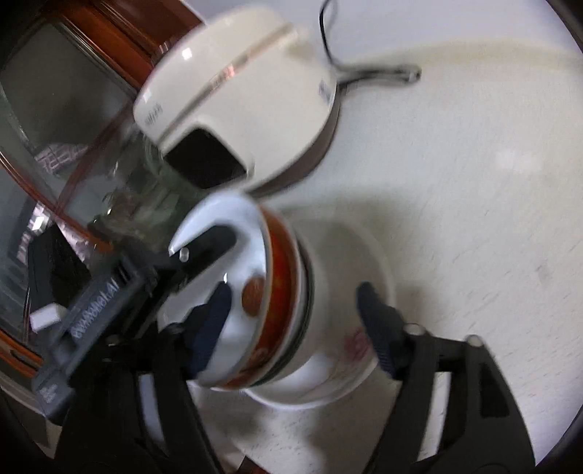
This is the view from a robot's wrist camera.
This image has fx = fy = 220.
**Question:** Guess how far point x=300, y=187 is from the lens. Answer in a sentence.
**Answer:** In this image, the depth of point x=300, y=187 is roughly 27.1 centimetres.

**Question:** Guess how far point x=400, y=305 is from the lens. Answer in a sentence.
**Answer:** In this image, the depth of point x=400, y=305 is roughly 14.1 centimetres.

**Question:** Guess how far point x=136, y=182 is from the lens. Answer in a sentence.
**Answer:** In this image, the depth of point x=136, y=182 is roughly 38.1 centimetres.

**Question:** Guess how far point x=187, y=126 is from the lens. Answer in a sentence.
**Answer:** In this image, the depth of point x=187, y=126 is roughly 18.0 centimetres.

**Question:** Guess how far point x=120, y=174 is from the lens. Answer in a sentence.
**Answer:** In this image, the depth of point x=120, y=174 is roughly 33.9 centimetres.

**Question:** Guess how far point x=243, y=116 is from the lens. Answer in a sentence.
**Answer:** In this image, the depth of point x=243, y=116 is roughly 18.2 centimetres.

